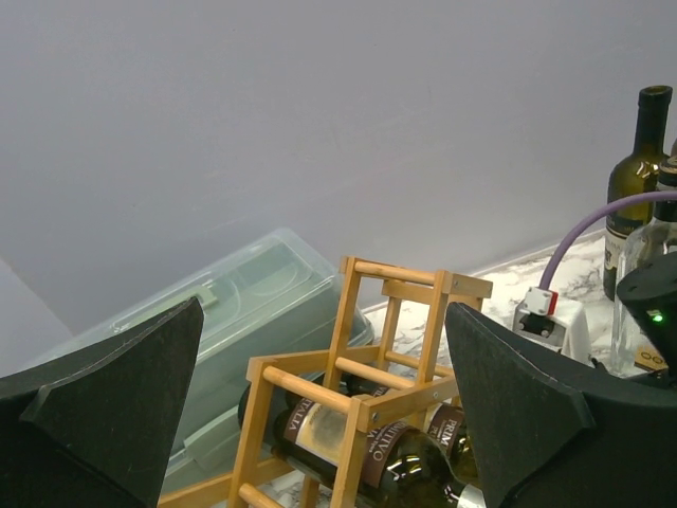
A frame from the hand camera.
**what's the forward distance to the rack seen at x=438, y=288 from the fingertips along the gripper's pointing direction
Round it.**
14 centimetres

**Quick one: lateral offset from the jaws to the wine bottle seen at x=407, y=473? Round it.**
right: 6 centimetres

**The rack is on the left or the right of the end effector?**
right

